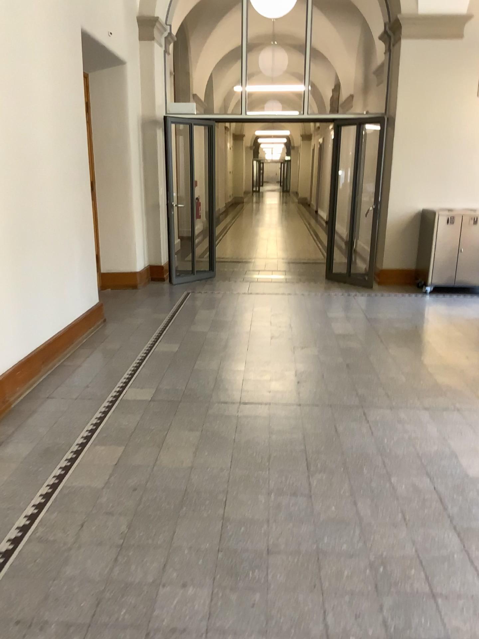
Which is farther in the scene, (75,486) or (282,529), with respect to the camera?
(75,486)

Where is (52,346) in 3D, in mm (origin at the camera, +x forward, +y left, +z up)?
(4141, 1446, -268)

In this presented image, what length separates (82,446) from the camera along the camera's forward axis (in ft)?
9.63

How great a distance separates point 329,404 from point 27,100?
292 cm

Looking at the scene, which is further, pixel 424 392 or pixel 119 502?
pixel 424 392

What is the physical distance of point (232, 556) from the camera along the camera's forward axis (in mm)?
2121

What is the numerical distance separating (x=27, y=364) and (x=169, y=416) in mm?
1151

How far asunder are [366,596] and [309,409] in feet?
5.07

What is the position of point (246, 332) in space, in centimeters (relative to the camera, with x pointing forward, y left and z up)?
(497, -8, -18)

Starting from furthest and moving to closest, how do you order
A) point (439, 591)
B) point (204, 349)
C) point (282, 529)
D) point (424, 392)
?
point (204, 349), point (424, 392), point (282, 529), point (439, 591)

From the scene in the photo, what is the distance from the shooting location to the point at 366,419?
3271 mm

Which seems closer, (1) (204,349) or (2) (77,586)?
(2) (77,586)

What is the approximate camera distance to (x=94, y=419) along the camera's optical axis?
3.25 m

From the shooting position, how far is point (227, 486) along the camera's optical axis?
2.59 meters

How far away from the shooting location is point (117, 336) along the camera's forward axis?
15.8 feet

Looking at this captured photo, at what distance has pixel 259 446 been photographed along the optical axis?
9.68 ft

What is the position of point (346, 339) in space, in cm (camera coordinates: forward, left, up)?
(475, -97, -24)

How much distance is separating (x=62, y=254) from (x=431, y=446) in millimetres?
3101

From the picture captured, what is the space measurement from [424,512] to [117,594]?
1.36 m

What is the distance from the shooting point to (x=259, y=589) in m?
1.95

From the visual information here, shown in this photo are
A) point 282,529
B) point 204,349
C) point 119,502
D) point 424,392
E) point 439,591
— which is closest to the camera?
point 439,591

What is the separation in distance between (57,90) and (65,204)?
882 millimetres

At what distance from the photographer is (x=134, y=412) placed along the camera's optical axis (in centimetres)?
337
